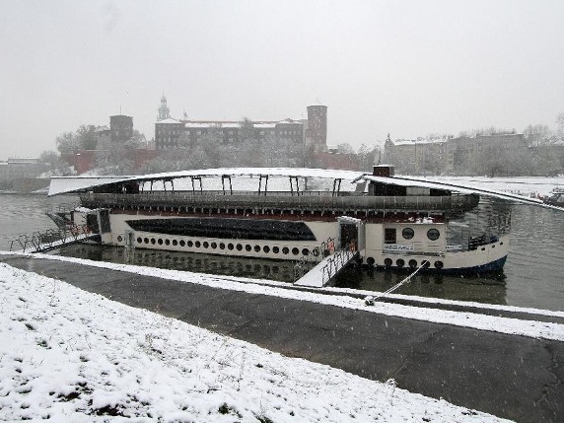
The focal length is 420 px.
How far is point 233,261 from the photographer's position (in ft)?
113

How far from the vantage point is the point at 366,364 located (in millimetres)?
11420

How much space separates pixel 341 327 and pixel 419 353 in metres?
2.75

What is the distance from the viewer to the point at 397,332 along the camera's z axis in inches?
533

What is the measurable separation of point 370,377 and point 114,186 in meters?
38.5

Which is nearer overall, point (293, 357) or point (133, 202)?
point (293, 357)

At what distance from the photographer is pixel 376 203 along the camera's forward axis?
30692 mm

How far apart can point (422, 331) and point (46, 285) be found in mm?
12276

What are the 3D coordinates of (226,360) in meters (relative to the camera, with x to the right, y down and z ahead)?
(-1.32, 3.52, 9.86)

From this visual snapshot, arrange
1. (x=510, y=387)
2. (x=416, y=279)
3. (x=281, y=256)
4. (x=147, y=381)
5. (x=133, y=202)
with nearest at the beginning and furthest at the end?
(x=147, y=381), (x=510, y=387), (x=416, y=279), (x=281, y=256), (x=133, y=202)

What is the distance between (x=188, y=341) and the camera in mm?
10872

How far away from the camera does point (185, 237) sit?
38.1 m

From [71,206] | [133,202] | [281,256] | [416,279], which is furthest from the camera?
[71,206]

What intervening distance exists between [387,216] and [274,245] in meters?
9.29

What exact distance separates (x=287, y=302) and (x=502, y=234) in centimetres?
2163

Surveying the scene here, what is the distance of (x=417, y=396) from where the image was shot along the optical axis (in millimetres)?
9614

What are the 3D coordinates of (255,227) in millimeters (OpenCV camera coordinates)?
(-2191, 1324, 34920)

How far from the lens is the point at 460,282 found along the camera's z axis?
28.3 m

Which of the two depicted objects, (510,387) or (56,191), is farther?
(56,191)

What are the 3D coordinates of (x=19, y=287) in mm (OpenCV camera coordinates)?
(-7509, 2172, 11766)

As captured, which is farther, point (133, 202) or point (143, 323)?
point (133, 202)

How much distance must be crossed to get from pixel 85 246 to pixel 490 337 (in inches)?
1515

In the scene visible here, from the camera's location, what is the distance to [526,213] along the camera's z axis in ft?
212
